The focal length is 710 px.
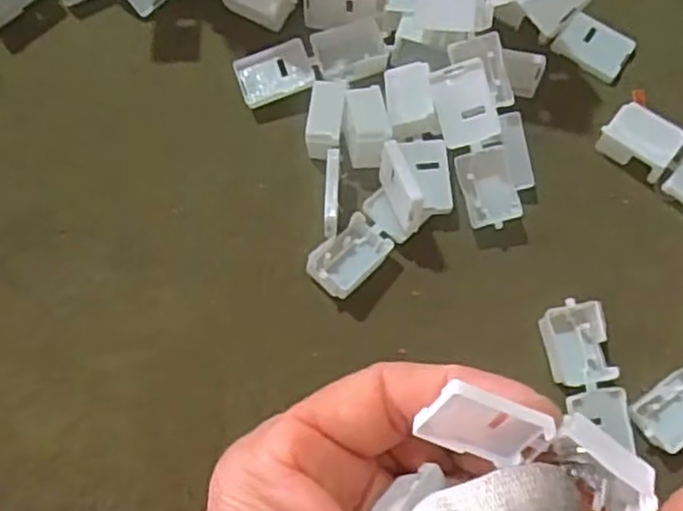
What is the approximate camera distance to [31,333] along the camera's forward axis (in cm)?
24.2

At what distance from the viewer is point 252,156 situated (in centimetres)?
25.8

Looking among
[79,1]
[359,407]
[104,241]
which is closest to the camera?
[359,407]

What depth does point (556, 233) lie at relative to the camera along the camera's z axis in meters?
0.252

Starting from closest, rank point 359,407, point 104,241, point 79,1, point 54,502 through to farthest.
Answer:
point 359,407, point 54,502, point 104,241, point 79,1

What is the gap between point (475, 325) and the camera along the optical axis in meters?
0.244

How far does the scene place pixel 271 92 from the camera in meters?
0.258

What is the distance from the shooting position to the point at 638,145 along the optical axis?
0.246 meters

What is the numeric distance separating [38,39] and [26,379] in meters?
0.132

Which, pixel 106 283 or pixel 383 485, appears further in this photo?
pixel 106 283

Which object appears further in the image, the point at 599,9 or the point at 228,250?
the point at 599,9

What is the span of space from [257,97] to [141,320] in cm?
9.0

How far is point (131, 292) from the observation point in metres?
0.245

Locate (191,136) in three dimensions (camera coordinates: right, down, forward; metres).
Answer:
(-0.055, -0.044, 0.261)

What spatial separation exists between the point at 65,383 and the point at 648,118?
220mm

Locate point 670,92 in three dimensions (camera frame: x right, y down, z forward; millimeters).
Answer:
(124, -61, 266)

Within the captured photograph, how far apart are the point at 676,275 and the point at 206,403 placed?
0.551 ft

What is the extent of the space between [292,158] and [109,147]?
0.225ft

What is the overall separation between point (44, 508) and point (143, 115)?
0.140 meters

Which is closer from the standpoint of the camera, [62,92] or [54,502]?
[54,502]

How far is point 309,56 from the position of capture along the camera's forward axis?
0.261 meters

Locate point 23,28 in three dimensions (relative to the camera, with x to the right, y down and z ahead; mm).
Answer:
(-123, -88, 273)

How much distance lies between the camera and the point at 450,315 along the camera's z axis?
0.245 m
